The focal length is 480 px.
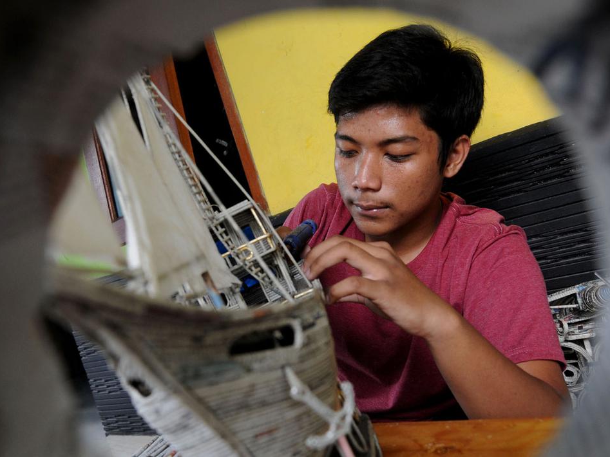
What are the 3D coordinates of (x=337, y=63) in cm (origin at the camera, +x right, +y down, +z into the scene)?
(9, -44, 129)

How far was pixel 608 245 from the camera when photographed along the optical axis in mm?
248

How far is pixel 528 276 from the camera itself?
73 centimetres

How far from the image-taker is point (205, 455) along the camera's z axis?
28 cm

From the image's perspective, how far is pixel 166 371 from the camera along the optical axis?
0.75 feet

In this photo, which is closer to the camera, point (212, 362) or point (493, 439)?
point (212, 362)

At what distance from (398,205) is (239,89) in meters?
0.89

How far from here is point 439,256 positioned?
33.4 inches

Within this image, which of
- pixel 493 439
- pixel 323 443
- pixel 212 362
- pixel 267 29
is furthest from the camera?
pixel 267 29

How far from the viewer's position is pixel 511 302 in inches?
28.0

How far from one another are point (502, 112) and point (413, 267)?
1.71ft

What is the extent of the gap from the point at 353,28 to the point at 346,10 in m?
1.11

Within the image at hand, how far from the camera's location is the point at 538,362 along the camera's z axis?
0.66 m

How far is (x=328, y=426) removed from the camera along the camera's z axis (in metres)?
0.32

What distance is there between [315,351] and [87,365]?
1.53 meters

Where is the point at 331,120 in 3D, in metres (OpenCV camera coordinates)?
(0.07, -0.30, 1.32)

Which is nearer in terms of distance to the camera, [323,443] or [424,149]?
[323,443]

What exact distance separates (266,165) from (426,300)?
936mm

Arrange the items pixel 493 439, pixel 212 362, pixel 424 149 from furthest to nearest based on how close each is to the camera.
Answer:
1. pixel 424 149
2. pixel 493 439
3. pixel 212 362

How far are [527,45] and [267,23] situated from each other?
1.35m

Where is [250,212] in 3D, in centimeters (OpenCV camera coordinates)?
(-6, -2, 56)

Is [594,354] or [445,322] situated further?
[594,354]

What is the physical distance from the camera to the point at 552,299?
105 cm
